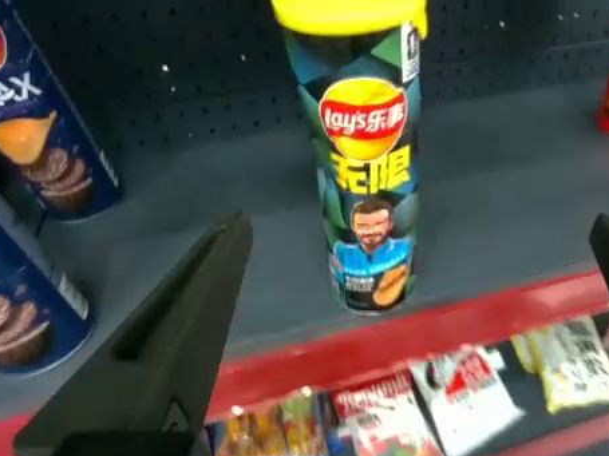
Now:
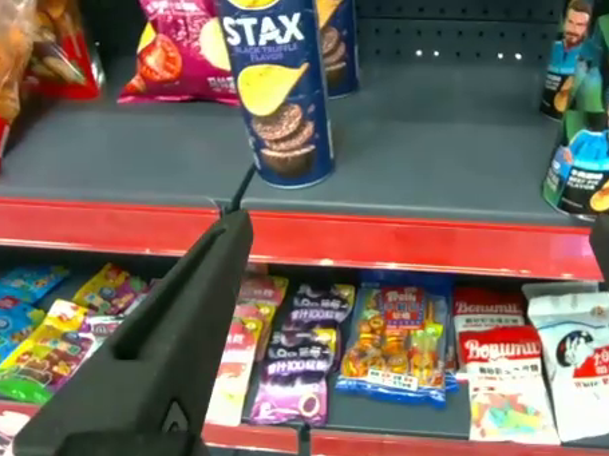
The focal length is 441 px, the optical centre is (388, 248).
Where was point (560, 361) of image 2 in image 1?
[431, 385]
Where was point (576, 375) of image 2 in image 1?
[448, 393]
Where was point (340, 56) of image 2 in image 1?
[81, 174]
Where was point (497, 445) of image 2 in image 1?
out of view
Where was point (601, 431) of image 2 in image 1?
[482, 436]
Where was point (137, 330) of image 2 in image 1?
on the gripper
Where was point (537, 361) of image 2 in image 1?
[410, 393]
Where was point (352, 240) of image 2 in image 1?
hidden
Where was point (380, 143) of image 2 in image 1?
[151, 271]
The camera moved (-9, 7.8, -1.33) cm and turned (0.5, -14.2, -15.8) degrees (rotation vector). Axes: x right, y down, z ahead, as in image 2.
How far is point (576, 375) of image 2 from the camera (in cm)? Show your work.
Match in image 1: (448, 393)
Lens distortion: small
With the camera's turn undone = (448, 393) rotated by (-0.5, 14.2, 15.8) degrees = (518, 432)
Disparity in x = 518 − 576 = -58 px
Pixels from centre = 518 − 388 = 130 px
Depth = (focal length × move right − pixels from centre × move ahead) / disparity = (441 × (-9) − 130 × (-1.33)) / (-58) = (-3969 − (-172.9)) / (-58) = -3796.1 / (-58) = 65.5 cm
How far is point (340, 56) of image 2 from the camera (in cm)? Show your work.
Match in image 1: (81, 174)
Lens distortion: small
With the camera's turn undone = (81, 174) rotated by (-0.5, 14.2, 15.8) degrees = (247, 129)
Disparity in x = 247 − 340 = -93 px
Pixels from centre = 247 − 388 = -141 px
Depth = (focal length × move right − pixels from centre × move ahead) / disparity = (441 × (-9) − (-141) × (-1.33)) / (-93) = (-3969 − 187.53) / (-93) = -4156.53 / (-93) = 44.7 cm
